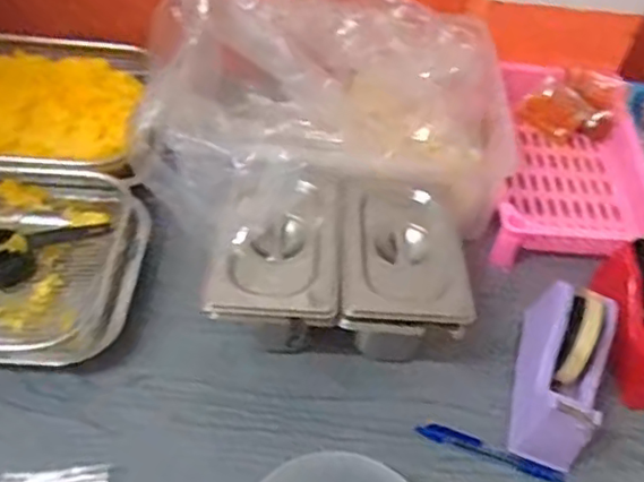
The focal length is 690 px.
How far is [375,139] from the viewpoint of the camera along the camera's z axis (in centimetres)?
72.8

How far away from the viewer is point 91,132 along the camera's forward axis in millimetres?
793

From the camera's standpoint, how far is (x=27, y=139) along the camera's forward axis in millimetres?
754

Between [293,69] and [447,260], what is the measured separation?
24.9cm

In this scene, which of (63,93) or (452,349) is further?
(63,93)

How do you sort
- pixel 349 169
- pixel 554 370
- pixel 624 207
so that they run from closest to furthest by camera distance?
pixel 554 370
pixel 349 169
pixel 624 207

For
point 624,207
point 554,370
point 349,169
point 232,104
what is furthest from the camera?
point 232,104

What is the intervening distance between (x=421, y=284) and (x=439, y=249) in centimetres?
4.7

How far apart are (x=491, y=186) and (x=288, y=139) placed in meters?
0.225

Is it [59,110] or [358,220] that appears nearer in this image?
[358,220]

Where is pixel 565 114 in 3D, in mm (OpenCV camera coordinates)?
(321, -167, 890)

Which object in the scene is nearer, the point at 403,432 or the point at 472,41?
the point at 403,432

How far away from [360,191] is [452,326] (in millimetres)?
166

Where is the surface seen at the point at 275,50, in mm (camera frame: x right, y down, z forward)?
(-45, -187, 674)

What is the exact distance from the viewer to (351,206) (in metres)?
0.660

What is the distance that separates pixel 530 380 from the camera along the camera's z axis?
0.631 metres

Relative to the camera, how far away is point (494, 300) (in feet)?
2.276

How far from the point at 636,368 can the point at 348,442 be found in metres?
0.274

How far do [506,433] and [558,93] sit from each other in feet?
1.558

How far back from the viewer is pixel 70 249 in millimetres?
716

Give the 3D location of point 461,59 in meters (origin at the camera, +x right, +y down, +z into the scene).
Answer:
(0.144, -0.188, 0.700)

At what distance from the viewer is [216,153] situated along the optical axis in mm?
651

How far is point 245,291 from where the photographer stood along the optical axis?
23.67 inches
